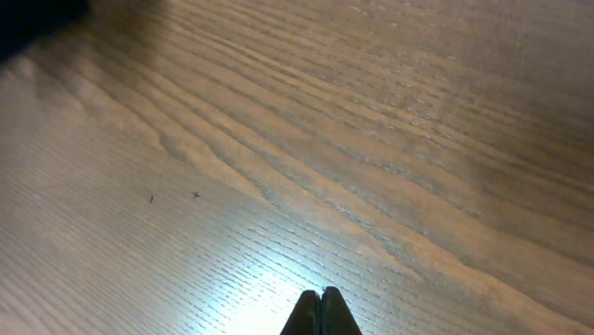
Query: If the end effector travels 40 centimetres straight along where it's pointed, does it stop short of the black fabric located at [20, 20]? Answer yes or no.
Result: No.
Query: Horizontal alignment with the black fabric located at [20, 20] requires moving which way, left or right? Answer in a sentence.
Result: Relative to the end effector, the black fabric located at [20, 20] falls on the left.
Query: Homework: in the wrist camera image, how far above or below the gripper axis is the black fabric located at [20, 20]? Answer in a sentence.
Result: To line the gripper up with the black fabric located at [20, 20] in its own frame, it must move 8.1 centimetres up.
